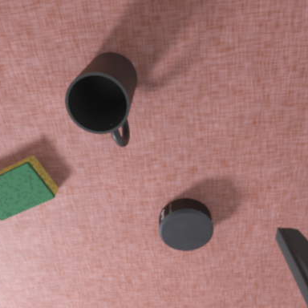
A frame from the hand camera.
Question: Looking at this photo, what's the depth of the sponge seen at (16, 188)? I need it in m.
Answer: 0.475

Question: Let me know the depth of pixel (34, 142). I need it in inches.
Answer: 18.3

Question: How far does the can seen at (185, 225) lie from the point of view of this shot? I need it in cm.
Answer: 48.5

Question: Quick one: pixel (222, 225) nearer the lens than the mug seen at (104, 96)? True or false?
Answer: false

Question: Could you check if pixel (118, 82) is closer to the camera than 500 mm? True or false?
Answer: true

